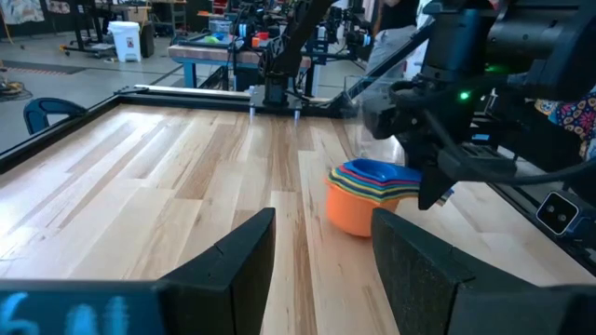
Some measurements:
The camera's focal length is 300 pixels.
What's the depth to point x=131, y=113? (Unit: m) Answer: 0.657 meters.
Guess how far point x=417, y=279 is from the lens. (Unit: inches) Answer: 2.9 inches.
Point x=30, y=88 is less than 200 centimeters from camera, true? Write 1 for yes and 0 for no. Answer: 0
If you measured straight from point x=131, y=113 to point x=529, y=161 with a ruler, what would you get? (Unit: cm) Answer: 314.0 centimeters.
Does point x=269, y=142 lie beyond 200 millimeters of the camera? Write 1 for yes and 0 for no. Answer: 1
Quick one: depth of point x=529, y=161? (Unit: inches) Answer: 104.8 inches.
